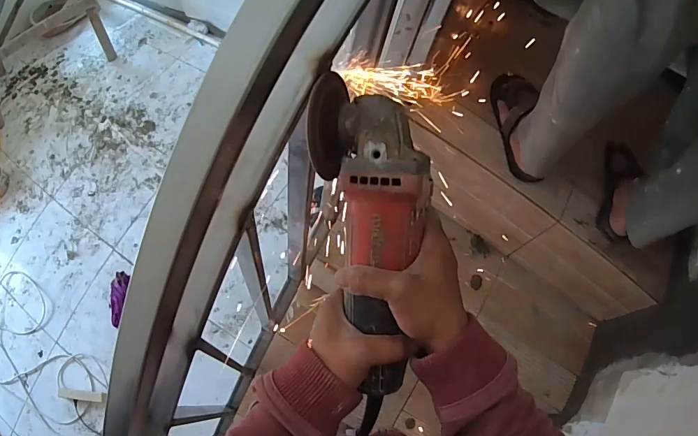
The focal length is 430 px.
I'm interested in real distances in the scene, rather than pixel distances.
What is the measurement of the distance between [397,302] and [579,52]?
1.384 ft

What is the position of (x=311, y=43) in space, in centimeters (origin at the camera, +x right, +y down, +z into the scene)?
(-3.2, -14.1, 32.6)

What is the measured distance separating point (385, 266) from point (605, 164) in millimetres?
786

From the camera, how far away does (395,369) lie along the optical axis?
0.34 m

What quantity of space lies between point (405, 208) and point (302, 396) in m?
0.17

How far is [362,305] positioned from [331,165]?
111 mm

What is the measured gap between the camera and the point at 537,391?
876mm

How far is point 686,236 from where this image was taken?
30.00 inches

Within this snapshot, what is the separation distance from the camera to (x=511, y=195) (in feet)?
2.71

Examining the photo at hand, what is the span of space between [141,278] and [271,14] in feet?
0.64

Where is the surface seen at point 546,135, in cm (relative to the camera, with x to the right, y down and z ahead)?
(30.0, -13.4, 60.7)

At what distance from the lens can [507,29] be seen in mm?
979

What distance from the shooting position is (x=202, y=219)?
0.28 metres

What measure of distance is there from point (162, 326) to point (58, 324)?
179.7 cm

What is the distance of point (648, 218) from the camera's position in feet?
2.13

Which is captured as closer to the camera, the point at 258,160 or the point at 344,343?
the point at 344,343

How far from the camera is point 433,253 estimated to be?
32.4 centimetres

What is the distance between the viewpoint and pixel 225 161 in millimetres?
266

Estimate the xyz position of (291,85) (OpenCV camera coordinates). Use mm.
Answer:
(-47, -107, 335)
